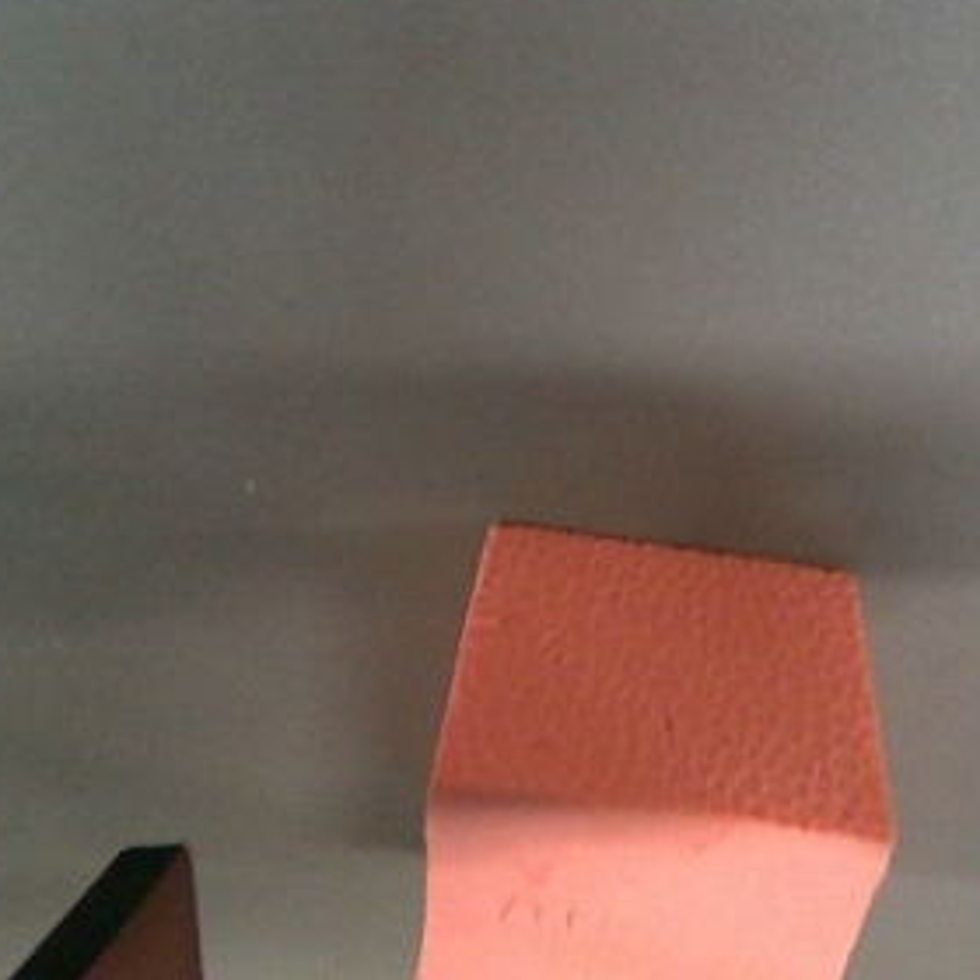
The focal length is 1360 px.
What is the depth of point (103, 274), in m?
0.206
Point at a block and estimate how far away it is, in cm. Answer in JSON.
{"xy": [659, 831], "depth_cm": 16.6}
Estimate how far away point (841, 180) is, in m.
0.198
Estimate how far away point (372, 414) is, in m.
0.216
